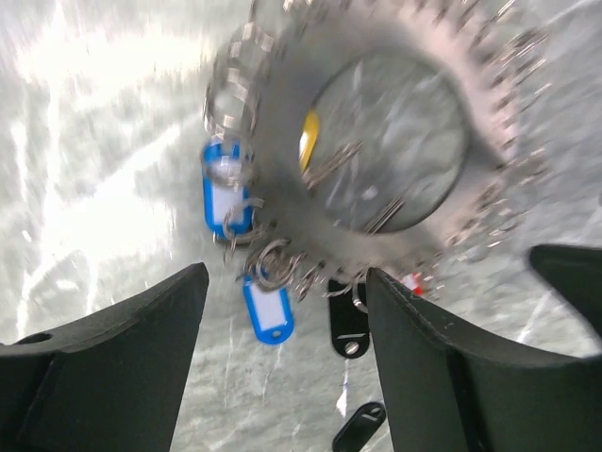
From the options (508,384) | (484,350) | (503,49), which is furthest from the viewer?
(503,49)

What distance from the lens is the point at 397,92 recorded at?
0.570ft

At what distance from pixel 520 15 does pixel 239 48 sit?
5.13 inches

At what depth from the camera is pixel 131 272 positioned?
18.4 cm

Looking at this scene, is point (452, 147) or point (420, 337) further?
point (452, 147)

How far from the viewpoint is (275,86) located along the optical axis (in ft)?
0.539

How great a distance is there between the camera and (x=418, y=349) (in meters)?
0.085

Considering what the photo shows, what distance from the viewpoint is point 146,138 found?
0.163m

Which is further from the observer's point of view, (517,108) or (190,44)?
(517,108)

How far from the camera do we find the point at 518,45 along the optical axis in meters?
0.175

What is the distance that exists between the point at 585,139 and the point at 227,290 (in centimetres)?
20.8

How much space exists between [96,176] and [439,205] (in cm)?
17.0

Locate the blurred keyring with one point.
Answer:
(281, 142)

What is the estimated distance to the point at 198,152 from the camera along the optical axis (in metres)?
0.169

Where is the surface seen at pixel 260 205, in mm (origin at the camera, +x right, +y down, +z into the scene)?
(-20, -10, 182)

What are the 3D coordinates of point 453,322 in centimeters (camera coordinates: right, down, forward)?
(3.7, 2.3, 9.0)

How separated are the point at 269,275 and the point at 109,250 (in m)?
0.079

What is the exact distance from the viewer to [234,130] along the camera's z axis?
0.552 feet
